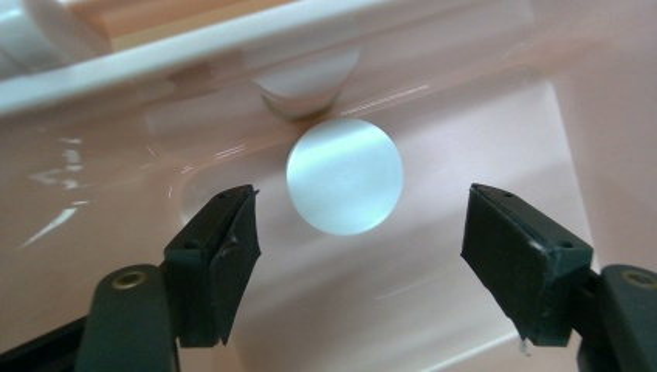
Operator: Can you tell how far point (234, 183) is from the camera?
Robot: About 6.4 inches
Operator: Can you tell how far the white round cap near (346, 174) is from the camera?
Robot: About 4.4 inches
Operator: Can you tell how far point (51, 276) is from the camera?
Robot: About 6.1 inches
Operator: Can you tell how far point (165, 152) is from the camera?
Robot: About 6.1 inches
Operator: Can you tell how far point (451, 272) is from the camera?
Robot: About 7.1 inches
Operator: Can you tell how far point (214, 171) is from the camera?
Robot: About 6.3 inches
